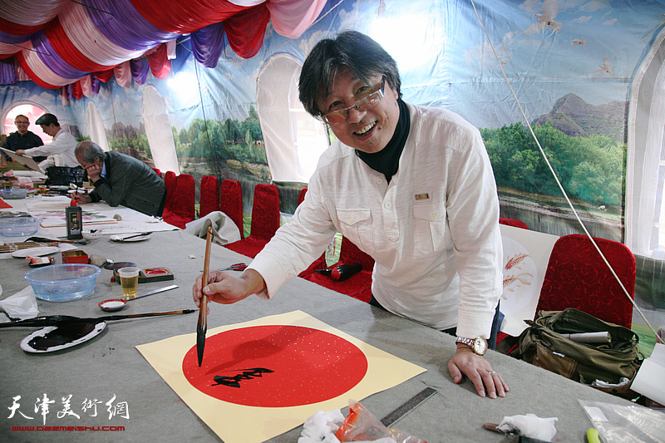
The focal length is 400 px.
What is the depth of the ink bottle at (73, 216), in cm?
230.1
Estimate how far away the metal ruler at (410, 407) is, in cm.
78.1
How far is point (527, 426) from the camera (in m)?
0.686
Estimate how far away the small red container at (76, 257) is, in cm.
171.7
